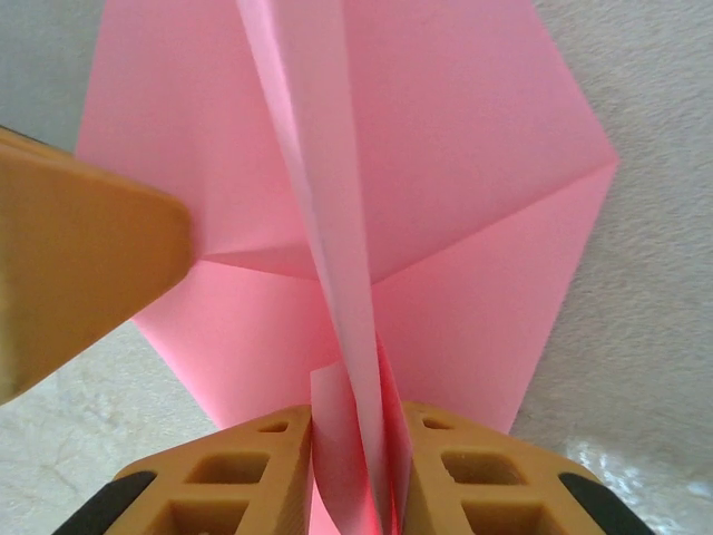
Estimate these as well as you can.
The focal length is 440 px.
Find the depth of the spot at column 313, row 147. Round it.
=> 0.09 m
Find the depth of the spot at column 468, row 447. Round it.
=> 0.07 m
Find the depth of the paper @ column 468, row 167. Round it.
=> 0.09 m
